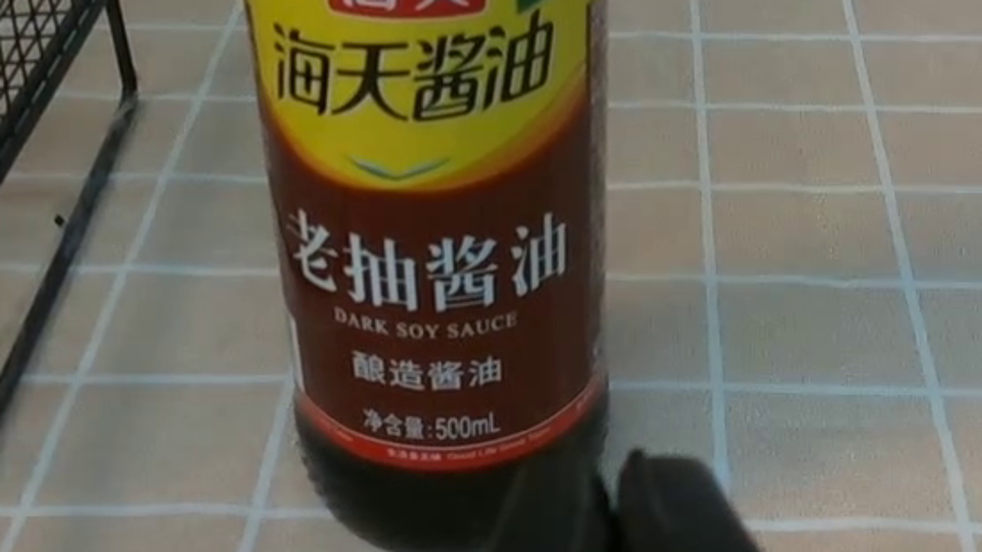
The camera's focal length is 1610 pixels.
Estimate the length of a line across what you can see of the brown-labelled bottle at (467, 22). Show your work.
Real size ≈ 6.1 cm
Edges: (247, 22), (604, 22)
Size in the image = 604 - 247 = 357 px
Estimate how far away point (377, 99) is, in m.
0.27
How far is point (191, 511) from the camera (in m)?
0.35
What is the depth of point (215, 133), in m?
0.47
